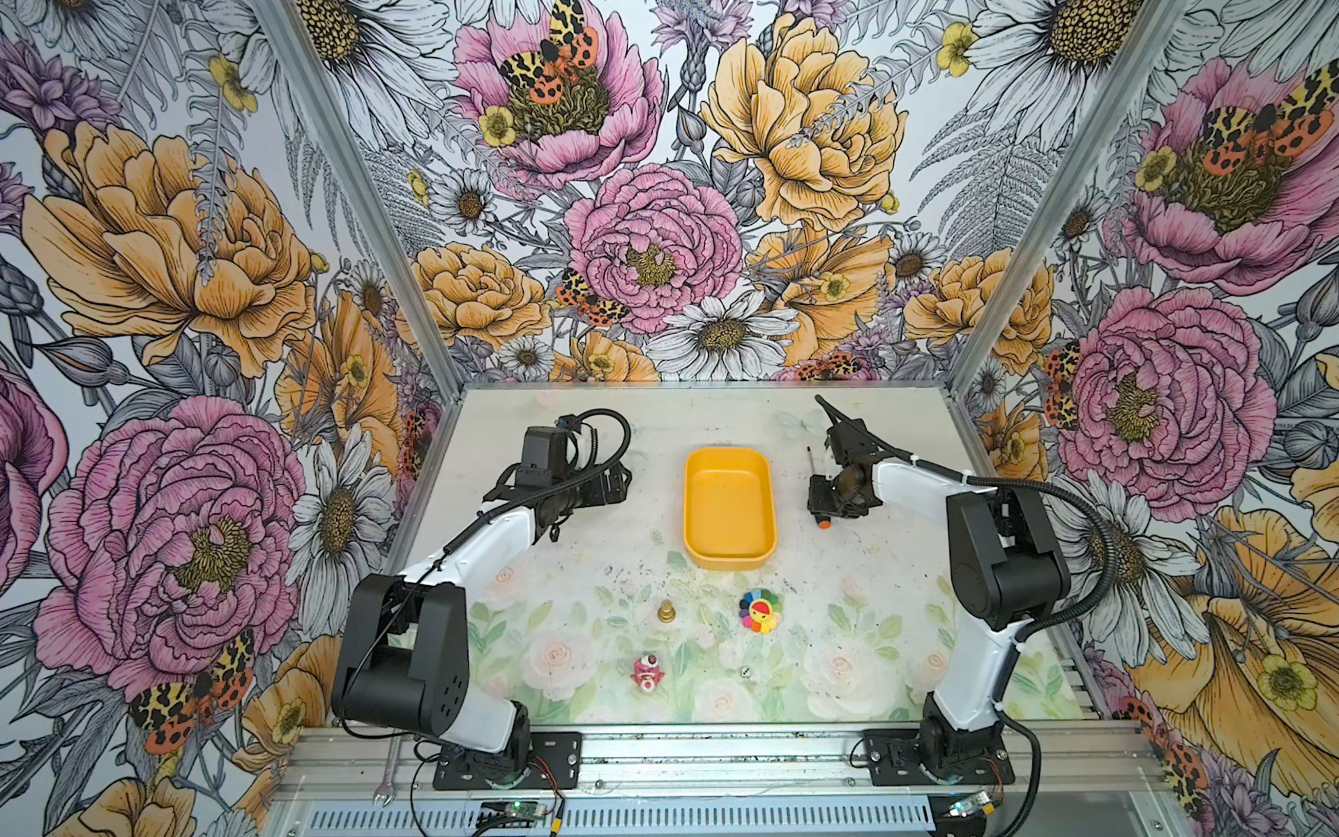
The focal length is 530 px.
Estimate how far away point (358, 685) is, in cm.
44.5
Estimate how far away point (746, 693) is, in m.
0.816
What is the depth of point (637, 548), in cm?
97.3
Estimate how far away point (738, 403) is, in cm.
122.1
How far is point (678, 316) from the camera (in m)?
1.137
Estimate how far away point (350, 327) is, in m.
0.899
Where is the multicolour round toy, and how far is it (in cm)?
(760, 612), 88.3 cm
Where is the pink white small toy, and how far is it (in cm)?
(646, 674), 78.8 cm
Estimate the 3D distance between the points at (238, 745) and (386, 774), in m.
0.184
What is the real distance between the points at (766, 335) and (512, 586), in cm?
72.9
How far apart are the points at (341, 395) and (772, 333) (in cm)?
83.1
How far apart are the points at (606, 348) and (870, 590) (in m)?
0.740
